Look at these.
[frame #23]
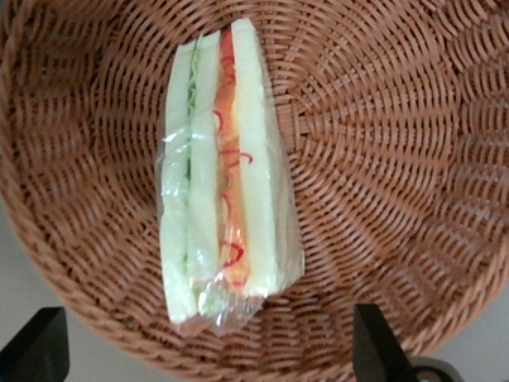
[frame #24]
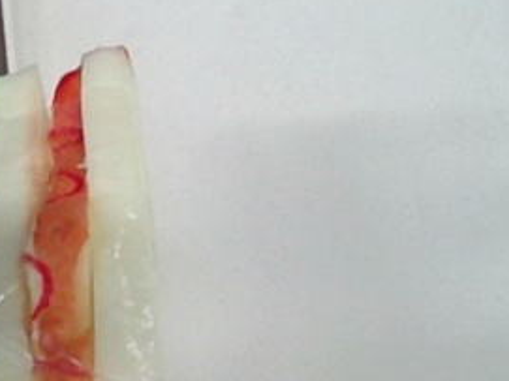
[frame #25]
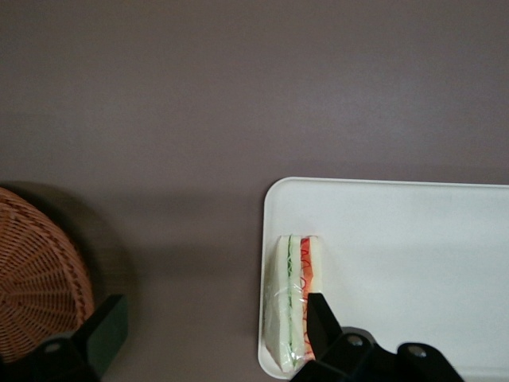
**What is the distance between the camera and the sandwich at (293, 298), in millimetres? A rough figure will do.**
Approximately 340 millimetres.

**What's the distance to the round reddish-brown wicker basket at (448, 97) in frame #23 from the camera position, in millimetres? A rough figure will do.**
Approximately 271 millimetres.

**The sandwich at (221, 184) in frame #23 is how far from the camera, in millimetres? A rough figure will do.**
Approximately 209 millimetres.

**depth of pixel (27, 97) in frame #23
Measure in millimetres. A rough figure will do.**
Approximately 260 millimetres.

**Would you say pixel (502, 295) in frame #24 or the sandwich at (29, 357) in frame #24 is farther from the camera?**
Pixel (502, 295) in frame #24.

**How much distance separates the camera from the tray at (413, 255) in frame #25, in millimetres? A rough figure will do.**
Approximately 392 millimetres.

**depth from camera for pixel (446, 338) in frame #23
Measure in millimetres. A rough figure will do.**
Approximately 263 millimetres.

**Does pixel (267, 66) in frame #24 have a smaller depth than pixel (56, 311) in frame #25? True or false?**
True.

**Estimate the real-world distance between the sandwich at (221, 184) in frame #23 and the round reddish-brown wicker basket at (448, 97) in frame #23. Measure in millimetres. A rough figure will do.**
Approximately 148 millimetres.

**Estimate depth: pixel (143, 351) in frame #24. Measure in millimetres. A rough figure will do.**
Approximately 138 millimetres.

